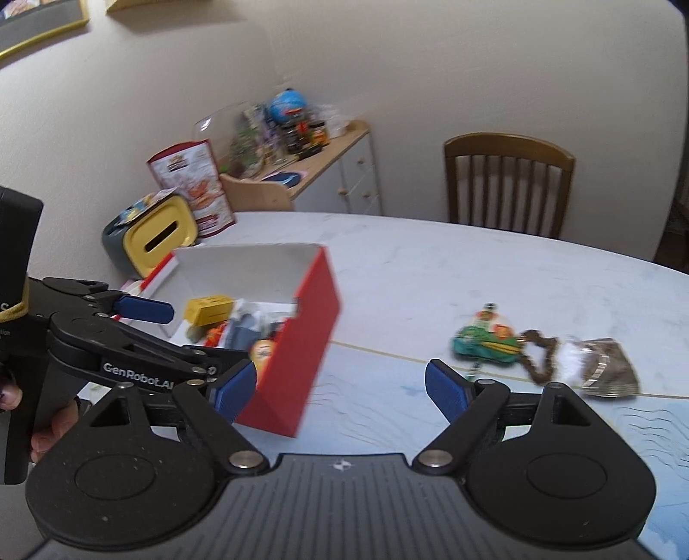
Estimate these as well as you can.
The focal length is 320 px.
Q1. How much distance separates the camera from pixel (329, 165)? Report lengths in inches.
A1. 34.4 in.

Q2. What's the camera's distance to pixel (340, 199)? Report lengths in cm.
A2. 97.2 cm.

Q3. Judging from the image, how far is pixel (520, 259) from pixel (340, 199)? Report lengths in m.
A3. 0.626 m.

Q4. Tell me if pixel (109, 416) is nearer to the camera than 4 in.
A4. Yes.

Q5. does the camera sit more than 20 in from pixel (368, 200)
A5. Yes.

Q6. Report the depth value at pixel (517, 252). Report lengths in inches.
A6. 18.9 in.

